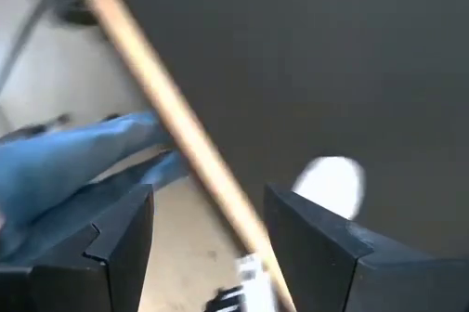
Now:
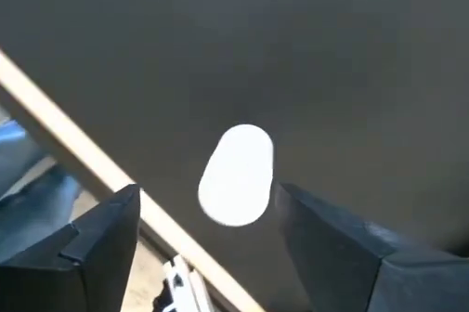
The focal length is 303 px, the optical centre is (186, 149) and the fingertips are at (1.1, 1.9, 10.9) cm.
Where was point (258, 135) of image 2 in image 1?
[345, 166]
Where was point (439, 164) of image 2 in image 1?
out of view
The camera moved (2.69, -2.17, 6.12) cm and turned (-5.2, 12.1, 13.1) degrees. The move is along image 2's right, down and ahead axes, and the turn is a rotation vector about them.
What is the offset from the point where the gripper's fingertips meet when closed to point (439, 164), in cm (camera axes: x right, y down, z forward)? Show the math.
In image 1: out of view, so can't triangulate
Depth by eye ~ 15.8 cm
Right of the camera ~ 13.4 cm
Down from the camera ~ 0.8 cm
From the fingertips = (right, down, depth) - fingertips = (13.4, 0.8, 15.8) - (1.1, 1.9, 10.9) = (12.3, -1.1, 4.9) cm
Between the fingers? no
